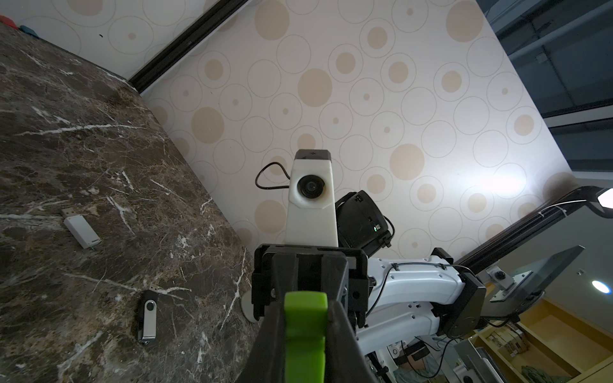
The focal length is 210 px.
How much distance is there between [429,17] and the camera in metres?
0.619

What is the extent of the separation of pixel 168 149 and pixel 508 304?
36.74 inches

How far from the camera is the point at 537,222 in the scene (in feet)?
2.087

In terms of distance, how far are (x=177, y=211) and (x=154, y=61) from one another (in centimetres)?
47.0

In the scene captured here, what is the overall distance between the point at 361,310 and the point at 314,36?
0.697 metres

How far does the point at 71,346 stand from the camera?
0.211 metres

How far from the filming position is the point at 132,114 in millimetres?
524

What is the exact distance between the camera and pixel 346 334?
0.073 m

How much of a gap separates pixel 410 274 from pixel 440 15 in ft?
2.283

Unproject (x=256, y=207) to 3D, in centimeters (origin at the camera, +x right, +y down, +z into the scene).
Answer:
(-15.5, 4.9, 70.0)

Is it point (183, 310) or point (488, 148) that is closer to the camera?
point (183, 310)

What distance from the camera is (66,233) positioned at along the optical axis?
262mm

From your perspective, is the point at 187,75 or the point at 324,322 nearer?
the point at 324,322

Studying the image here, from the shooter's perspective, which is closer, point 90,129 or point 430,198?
point 90,129

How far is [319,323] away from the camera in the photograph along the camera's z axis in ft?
0.279

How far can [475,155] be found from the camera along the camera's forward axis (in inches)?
25.69

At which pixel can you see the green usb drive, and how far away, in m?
(305, 328), 0.086 m

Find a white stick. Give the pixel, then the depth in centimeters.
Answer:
(81, 231), 26.9 centimeters

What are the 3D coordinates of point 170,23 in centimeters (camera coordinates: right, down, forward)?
(-36.7, -43.0, 58.5)
